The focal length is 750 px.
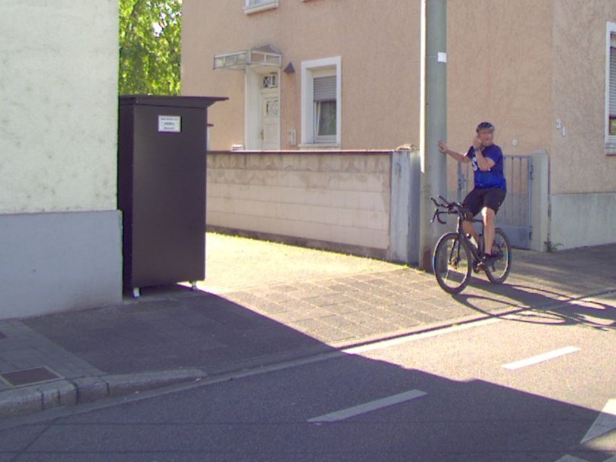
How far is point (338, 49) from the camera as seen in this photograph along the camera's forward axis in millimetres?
15765

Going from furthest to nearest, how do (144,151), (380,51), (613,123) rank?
(380,51), (613,123), (144,151)

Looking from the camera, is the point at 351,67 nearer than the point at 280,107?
Yes

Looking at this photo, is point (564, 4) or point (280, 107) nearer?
point (564, 4)

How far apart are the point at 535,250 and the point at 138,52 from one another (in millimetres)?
19383

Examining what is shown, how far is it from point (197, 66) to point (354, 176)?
10.6 metres

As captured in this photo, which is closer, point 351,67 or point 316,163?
point 316,163

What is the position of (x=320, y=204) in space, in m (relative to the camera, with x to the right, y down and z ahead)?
(0.19, -0.39, 11.28)

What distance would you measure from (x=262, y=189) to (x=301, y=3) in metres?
6.09

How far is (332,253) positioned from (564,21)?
5.47 m

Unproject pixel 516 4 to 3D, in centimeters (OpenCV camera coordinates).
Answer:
(351, -369, 1239)

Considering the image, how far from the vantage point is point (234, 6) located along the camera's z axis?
18.6m

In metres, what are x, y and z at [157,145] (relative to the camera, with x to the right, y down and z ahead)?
(-1.51, -0.83, 7.47)

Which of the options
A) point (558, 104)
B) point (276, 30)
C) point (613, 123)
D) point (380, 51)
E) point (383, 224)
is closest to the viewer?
point (383, 224)

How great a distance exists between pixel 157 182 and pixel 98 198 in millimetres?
634

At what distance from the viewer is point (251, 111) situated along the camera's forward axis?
1841 centimetres

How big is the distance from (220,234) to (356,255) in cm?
318

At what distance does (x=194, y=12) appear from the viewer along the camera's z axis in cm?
2005

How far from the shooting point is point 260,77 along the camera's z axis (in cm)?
1835

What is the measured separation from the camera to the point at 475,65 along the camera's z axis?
1310 centimetres

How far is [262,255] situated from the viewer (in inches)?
408

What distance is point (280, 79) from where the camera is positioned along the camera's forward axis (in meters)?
17.3

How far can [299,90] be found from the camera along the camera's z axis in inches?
663
